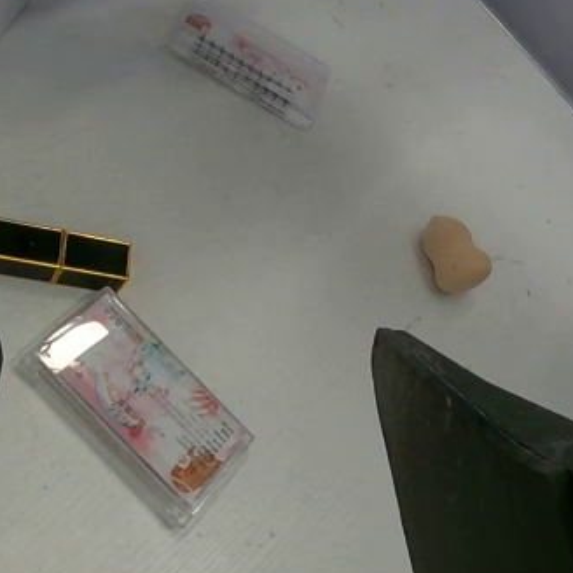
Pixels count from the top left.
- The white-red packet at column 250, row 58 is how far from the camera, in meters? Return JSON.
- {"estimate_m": 0.504}
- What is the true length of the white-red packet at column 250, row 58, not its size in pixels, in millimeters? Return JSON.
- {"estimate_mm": 118}
